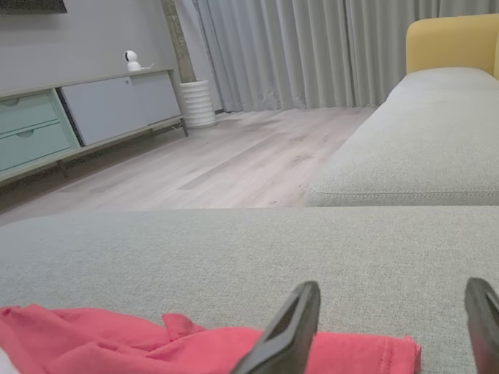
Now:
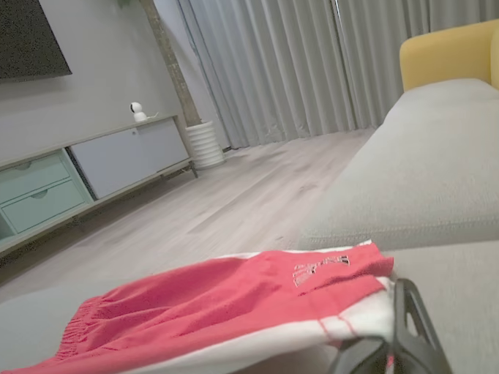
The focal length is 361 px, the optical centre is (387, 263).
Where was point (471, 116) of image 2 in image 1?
[476, 102]
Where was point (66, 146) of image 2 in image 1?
[57, 86]
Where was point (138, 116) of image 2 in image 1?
[132, 66]
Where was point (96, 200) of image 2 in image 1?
[83, 146]
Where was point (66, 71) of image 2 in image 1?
[61, 8]
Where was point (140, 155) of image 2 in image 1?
[132, 106]
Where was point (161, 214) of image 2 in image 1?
[149, 168]
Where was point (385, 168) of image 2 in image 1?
[394, 138]
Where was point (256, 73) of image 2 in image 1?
[257, 36]
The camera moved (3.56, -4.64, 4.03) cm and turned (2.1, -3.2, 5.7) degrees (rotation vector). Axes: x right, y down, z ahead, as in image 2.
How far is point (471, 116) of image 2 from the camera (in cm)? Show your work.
In image 1: (476, 102)
Lens distortion: small
With the camera's turn undone = (476, 102) rotated by (-2.1, 3.2, -5.7) degrees = (480, 106)
Disparity in y = 106 - 116 = -10 px
Pixels from centre = 106 - 263 = -157 px
Depth = (focal length * move down - pixels from centre * move ahead) / disparity = (361 * (-4.64) - (-157) * 4.03) / (-10) = (-1675.04 - (-632.71)) / (-10) = -1042.33 / (-10) = 104.2 cm
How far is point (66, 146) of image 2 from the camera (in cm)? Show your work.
In image 1: (57, 86)
Lens distortion: too large to triangulate
Depth ≈ 186.3 cm
